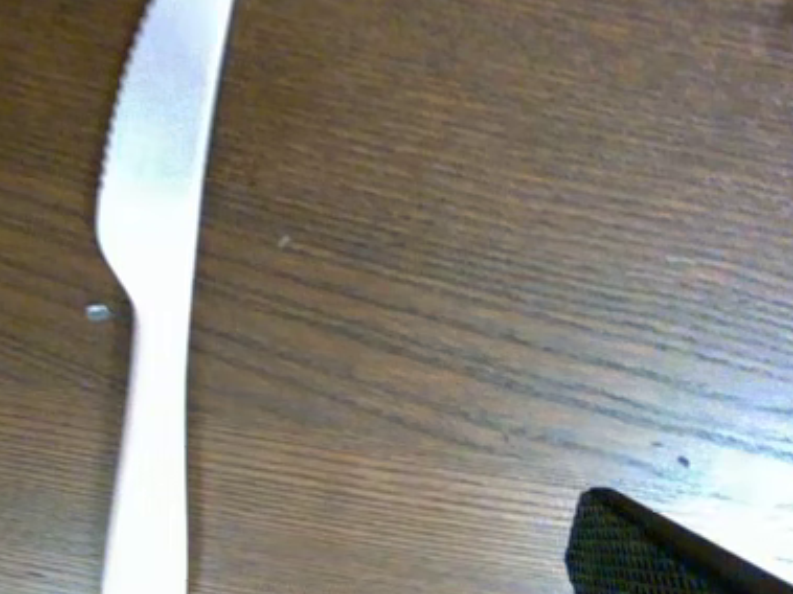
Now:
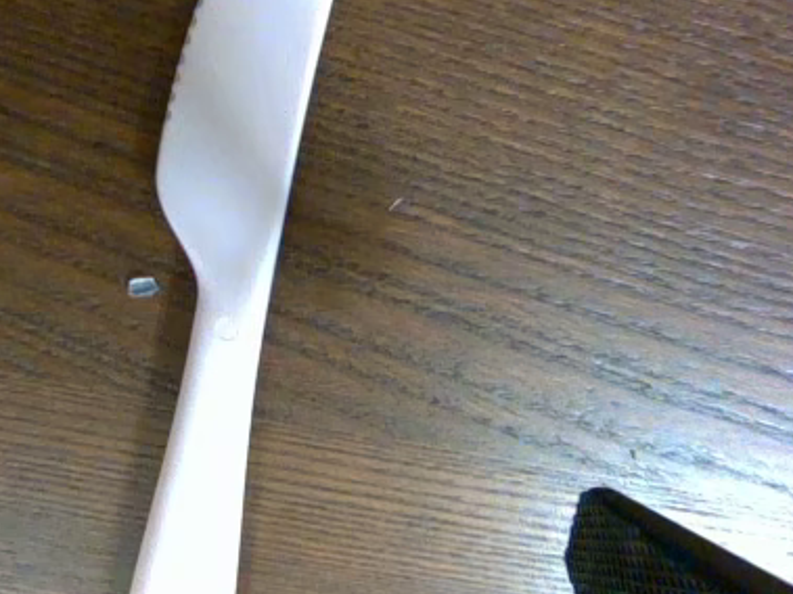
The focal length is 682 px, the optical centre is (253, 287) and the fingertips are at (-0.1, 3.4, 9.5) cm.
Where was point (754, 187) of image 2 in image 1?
[576, 215]
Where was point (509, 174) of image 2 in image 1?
[372, 215]
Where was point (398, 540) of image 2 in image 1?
[318, 511]
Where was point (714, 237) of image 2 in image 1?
[548, 257]
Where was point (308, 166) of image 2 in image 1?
[214, 216]
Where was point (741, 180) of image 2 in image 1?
[564, 211]
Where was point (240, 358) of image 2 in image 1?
[170, 366]
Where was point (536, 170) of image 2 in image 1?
[394, 210]
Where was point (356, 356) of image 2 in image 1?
[267, 362]
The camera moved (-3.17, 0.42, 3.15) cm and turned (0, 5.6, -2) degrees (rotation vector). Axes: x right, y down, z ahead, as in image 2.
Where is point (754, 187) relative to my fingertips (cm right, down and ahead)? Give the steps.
Match in image 1: (576, 215)
Lens distortion: small
Corrected for the turn = (576, 215) rotated by (0, -5.6, 2) degrees = (500, 228)
Parallax in x = 500 - 754 = -254 px
Pixels from centre = 500 - 253 = 247 px
Depth = (focal length · move right - pixels from centre · move ahead) / parallax = (682 · (-3.17) - 247 · 3.15) / (-254) = (-2161.94 - 778.05) / (-254) = -2939.99 / (-254) = 11.6 cm
Right of the camera = (x - centre x) · depth / focal length = (754 - 253) · 11.6 / 682 = 8.5 cm
Down from the camera = (y - centre y) · depth / focal length = (187 - 287) · 11.6 / 682 = -1.7 cm
Offset = (right, down, depth) - fingertips = (8.5, -1.7, 11.6) - (-0.1, 3.4, 9.5) = (8.6, -5.1, 2.1) cm
If I closed now, would that point be between the fingertips? no
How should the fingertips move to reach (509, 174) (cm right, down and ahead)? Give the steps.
Match in image 1: (372, 215)
Lens distortion: small
Corrected for the turn = (372, 215) rotated by (0, -5.6, 2) degrees = (307, 219)
Parallax in x = 307 - 509 = -202 px
Pixels from centre = 307 - 253 = 54 px
Depth = (focal length · move right - pixels from centre · move ahead) / parallax = (682 · (-3.17) - 54 · 3.15) / (-202) = (-2161.94 - 170.1) / (-202) = -2332.04 / (-202) = 11.5 cm
Right of the camera = (x - centre x) · depth / focal length = (509 - 253) · 11.5 / 682 = 4.3 cm
Down from the camera = (y - centre y) · depth / focal length = (174 - 287) · 11.5 / 682 = -1.9 cm
Offset = (right, down, depth) - fingertips = (4.3, -1.9, 11.5) - (-0.1, 3.4, 9.5) = (4.4, -5.3, 2.0) cm
If I closed now, would that point be between the fingertips? no
